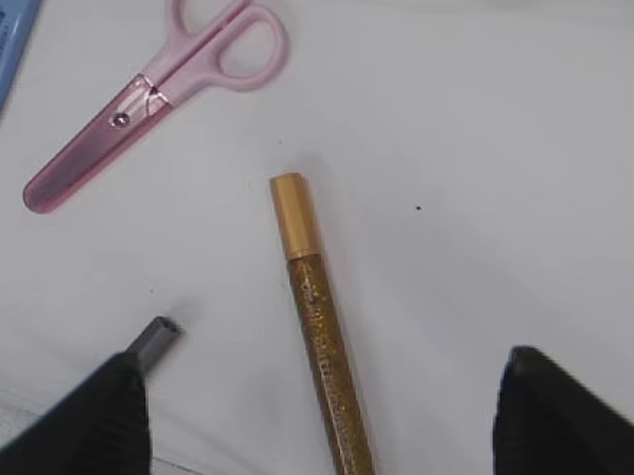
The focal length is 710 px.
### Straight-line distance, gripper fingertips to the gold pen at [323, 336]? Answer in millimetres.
140

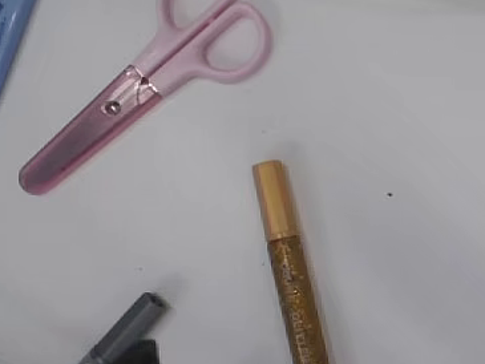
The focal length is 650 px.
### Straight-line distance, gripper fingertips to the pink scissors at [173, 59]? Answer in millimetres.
189

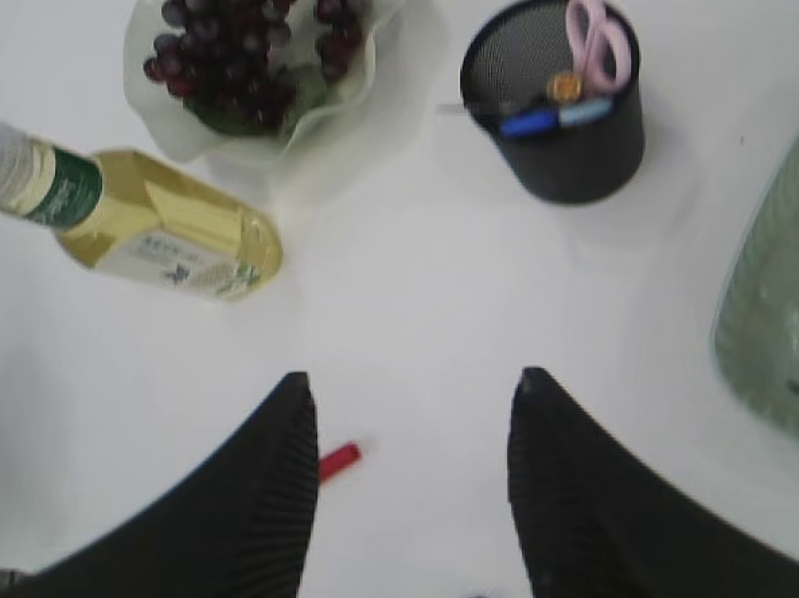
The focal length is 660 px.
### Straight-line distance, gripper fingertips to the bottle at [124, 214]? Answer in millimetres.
261

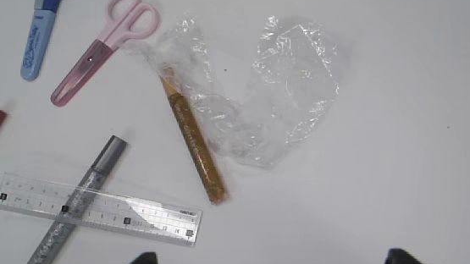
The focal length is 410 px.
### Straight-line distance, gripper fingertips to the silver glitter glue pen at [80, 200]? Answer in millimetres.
262

